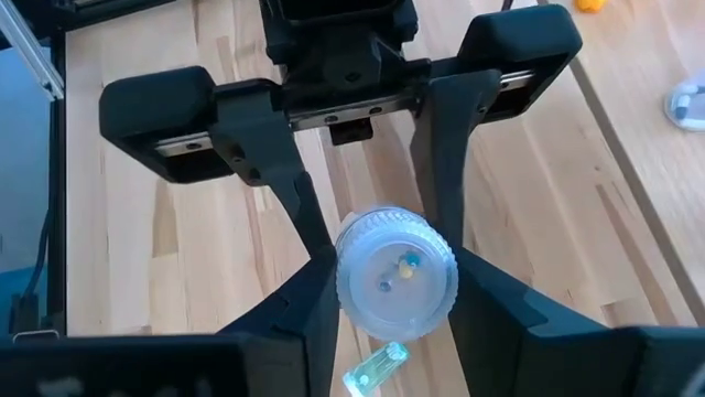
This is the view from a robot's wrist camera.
The z-distance from the camera to the white cap near column 398, row 274 is 0.095 m.
The camera sees the spot at column 30, row 17 at a depth of 0.461 m.
The picture puts the spot at column 34, row 142 at a depth of 0.450 m.
